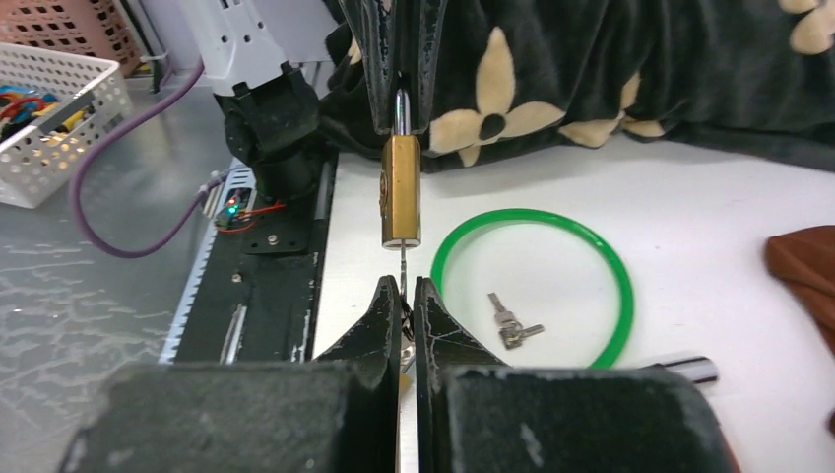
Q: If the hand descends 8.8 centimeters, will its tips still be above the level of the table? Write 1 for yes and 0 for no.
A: 1
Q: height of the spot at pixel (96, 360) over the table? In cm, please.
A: about 0 centimeters
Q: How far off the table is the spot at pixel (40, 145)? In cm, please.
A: about 6 centimeters
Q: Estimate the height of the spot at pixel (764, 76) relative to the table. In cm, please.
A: about 10 centimeters
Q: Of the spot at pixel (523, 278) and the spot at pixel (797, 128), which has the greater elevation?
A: the spot at pixel (797, 128)
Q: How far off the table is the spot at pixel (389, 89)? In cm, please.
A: about 27 centimeters
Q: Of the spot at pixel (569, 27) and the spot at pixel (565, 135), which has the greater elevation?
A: the spot at pixel (569, 27)
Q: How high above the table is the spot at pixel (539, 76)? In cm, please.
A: about 12 centimeters
